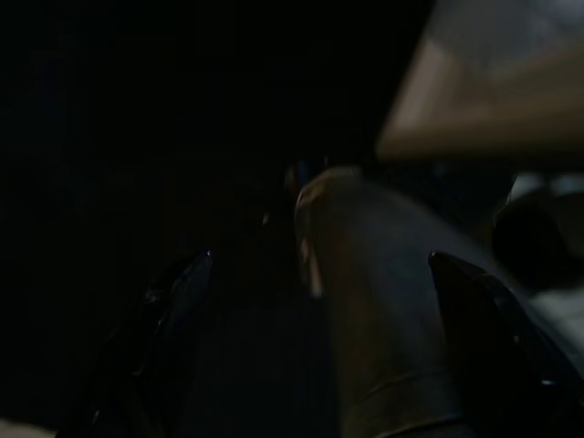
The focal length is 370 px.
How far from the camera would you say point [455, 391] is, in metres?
0.090 metres
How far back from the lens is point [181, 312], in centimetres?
8.4 centimetres
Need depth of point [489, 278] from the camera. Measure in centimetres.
8.8 centimetres
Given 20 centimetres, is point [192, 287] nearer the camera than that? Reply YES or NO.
YES
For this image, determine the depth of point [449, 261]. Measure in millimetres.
102 millimetres
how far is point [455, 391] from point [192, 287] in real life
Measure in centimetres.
7.1 centimetres
